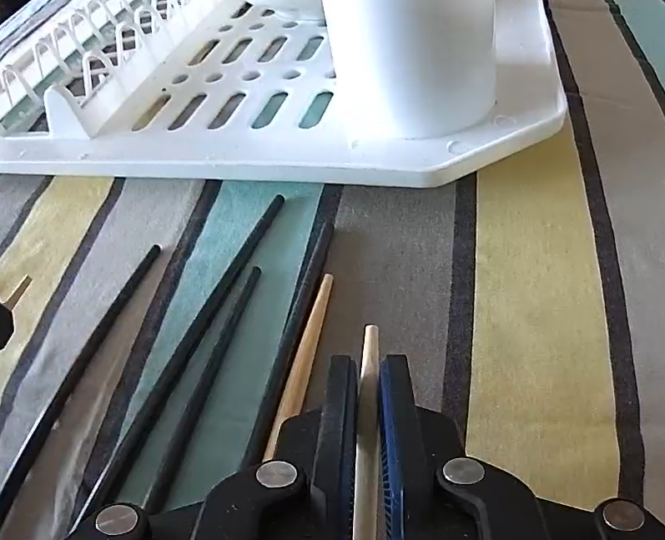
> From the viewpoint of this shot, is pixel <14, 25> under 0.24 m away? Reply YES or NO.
NO.
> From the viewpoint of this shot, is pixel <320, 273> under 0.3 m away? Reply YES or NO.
YES.
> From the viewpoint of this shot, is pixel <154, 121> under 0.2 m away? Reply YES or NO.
NO.
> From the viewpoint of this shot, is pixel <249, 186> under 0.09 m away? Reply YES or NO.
NO.
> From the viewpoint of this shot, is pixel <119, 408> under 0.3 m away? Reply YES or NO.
YES.
